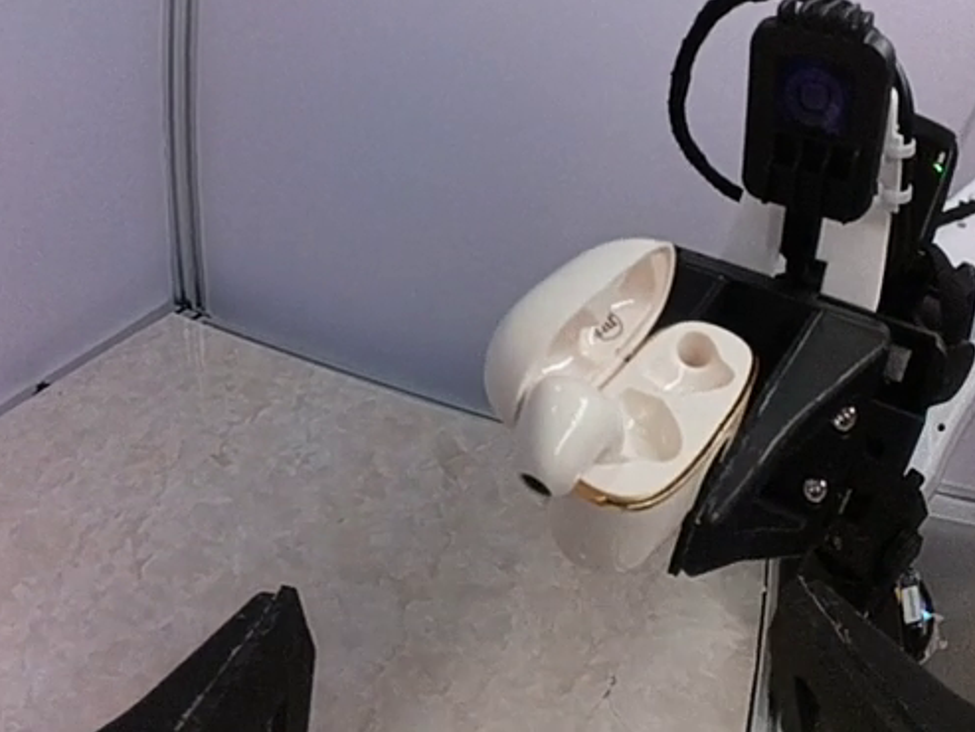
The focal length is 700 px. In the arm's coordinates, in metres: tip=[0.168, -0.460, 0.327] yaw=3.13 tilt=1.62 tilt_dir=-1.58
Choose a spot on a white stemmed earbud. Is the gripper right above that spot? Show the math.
White stemmed earbud: pixel (570, 424)
Spot straight below the gripper: below the picture
Gap right in the picture: about 0.002 m
Gap up in the picture: about 0.017 m
Picture right, in the arm's axes = (cos(yaw), sin(yaw)) = (cos(3.13), sin(3.13)) = (-1.000, 0.012)
Picture up, in the arm's axes = (-sin(yaw), cos(yaw)) = (-0.012, -1.000)
Move = gap right * picture right + gap up * picture up = 0.002 * (-1.000, 0.012) + 0.017 * (-0.012, -1.000) = (-0.002, -0.017) m
Goal = tip + move = (0.168, -0.460) + (-0.002, -0.017) = (0.166, -0.477) m
Length of the move = sqrt((-0.002)^2 + (-0.017)^2) = 0.017 m
Lined up (within 0.02 m)? 0.017 < 0.02, so yes
